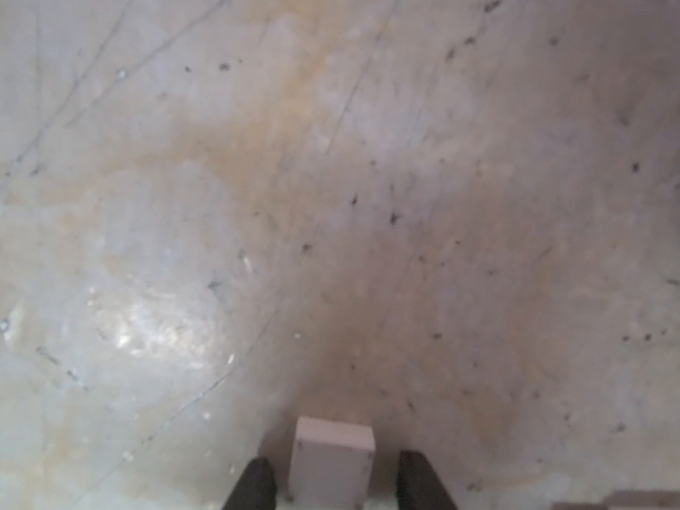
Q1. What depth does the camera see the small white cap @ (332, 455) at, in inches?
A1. 3.5in.

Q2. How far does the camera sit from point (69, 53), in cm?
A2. 7.6cm.

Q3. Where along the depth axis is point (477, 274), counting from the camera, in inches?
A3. 3.5in.

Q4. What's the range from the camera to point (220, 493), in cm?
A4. 10.0cm.

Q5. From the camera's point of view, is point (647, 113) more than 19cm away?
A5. Nope.

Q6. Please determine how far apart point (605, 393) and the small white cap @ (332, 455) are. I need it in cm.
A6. 6.5cm.

